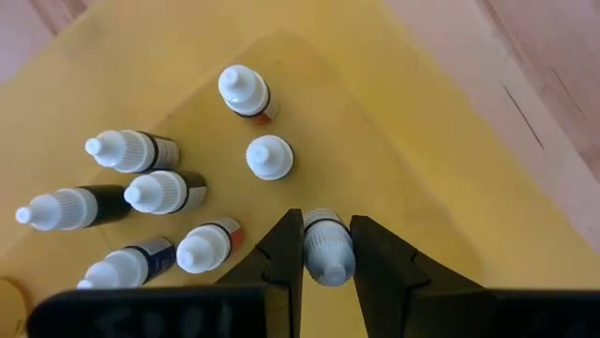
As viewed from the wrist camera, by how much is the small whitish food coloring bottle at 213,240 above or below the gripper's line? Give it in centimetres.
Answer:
Down: 0.9 cm
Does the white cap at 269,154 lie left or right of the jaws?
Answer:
Left
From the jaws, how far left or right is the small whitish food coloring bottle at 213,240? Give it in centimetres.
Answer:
Left: 4.4 cm
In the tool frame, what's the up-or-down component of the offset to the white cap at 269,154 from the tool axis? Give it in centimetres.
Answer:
Up: 2.5 cm
